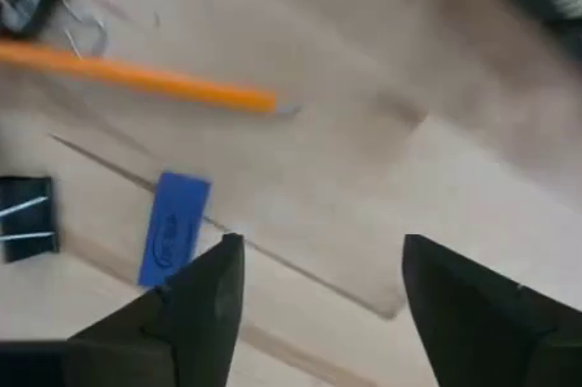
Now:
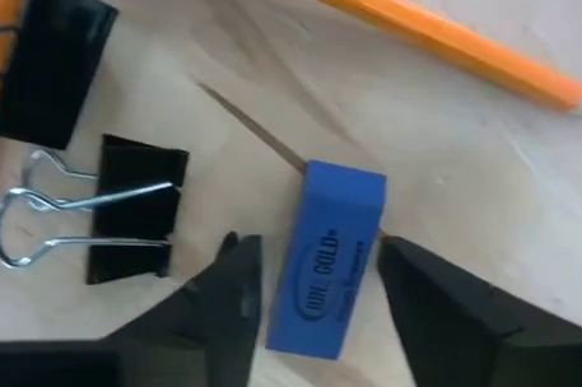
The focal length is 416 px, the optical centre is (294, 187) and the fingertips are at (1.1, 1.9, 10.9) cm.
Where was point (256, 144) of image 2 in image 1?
[94, 165]
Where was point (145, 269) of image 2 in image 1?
[44, 249]
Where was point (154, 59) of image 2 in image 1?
[19, 127]
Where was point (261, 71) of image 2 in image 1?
[86, 123]
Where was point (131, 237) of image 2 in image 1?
[28, 232]
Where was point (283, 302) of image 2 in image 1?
[148, 260]
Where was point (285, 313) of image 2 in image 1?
[149, 265]
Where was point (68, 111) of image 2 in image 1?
out of view
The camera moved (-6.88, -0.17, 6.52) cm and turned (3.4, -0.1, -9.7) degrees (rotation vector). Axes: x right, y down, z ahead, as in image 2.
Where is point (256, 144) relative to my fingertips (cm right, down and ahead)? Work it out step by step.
In image 1: (94, 165)
Lens distortion: small
Without the rotation = (94, 165) rotated by (-3.4, 0.1, 9.7) degrees = (100, 156)
Shift in x = 100 − 256 = -156 px
Pixels from centre = 100 − 294 = -194 px
Depth = (focal length × move right − pixels from centre × move ahead) ÷ shift = (416 × (-6.88) − (-194) × 6.52) ÷ (-156) = (-2862.08 − (-1264.88)) ÷ (-156) = -1597.2 ÷ (-156) = 10.2 cm
Right of the camera = (x − centre x) × depth ÷ focal length = (256 − 294) × 10.2 ÷ 416 = -0.9 cm
Down from the camera = (y − centre y) × depth ÷ focal length = (144 − 187) × 10.2 ÷ 416 = -1.1 cm
From the fingertips = (right, down, depth) − fingertips = (-0.9, -1.1, 10.2) − (1.1, 1.9, 10.9) = (-2.0, -3.0, -0.7) cm
Between the fingers? no
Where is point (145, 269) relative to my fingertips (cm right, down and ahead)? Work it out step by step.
In image 1: (44, 249)
Lens distortion: small
Without the rotation = (44, 249) rotated by (-3.4, 0.1, 9.7) degrees = (34, 231)
Shift in x = 34 − 145 = -111 px
Pixels from centre = 34 − 294 = -260 px
Depth = (focal length × move right − pixels from centre × move ahead) ÷ shift = (416 × (-6.88) − (-260) × 6.52) ÷ (-111) = (-2862.08 − (-1695.2)) ÷ (-111) = -1166.88 ÷ (-111) = 10.5 cm
Right of the camera = (x − centre x) × depth ÷ focal length = (145 − 294) × 10.5 ÷ 416 = -3.8 cm
Down from the camera = (y − centre y) × depth ÷ focal length = (269 − 187) × 10.5 ÷ 416 = 2.1 cm
From the fingertips = (right, down, depth) − fingertips = (-3.8, 2.1, 10.5) − (1.1, 1.9, 10.9) = (-4.9, 0.2, -0.4) cm
Between the fingers? maybe
